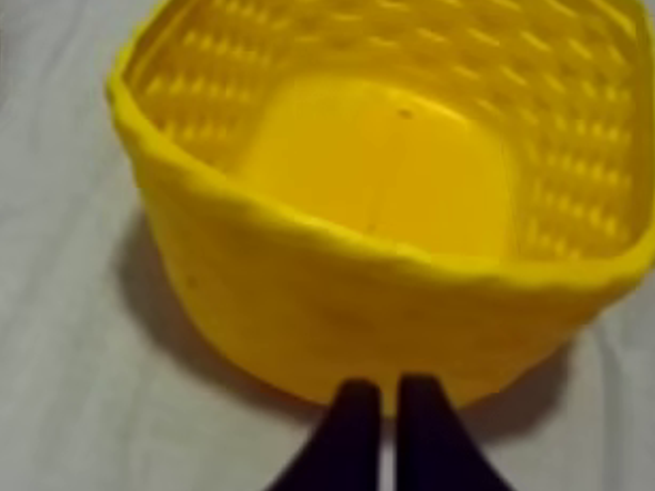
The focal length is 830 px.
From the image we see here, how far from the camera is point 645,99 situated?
0.300 meters

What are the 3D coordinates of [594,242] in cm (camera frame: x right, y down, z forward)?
(9.7, -0.1, 29.3)

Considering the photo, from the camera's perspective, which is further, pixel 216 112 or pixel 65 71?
pixel 65 71

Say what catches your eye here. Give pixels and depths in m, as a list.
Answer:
- basket (321, 284): 0.223 m

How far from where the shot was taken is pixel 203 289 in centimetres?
25.8

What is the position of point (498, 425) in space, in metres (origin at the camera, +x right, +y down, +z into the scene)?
(0.064, 0.068, 0.303)

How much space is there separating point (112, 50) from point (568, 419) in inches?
10.98

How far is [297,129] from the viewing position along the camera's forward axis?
0.383m

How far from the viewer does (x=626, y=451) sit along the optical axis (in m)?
0.305

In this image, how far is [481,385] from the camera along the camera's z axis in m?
0.266

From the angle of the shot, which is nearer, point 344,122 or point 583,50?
point 583,50

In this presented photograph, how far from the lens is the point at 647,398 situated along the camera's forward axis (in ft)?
1.062

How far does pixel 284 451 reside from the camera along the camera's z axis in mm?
280

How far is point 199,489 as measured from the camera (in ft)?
0.873

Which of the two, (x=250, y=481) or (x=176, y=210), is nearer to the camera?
(x=176, y=210)

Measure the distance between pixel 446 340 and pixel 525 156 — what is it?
0.179m

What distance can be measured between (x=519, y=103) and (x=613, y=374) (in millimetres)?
141

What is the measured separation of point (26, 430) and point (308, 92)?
21.3cm
